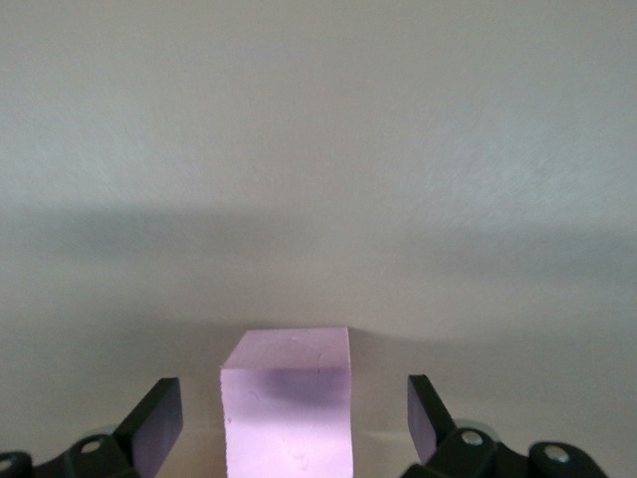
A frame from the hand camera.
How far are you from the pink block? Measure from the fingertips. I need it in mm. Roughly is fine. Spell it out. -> twenty-seven millimetres
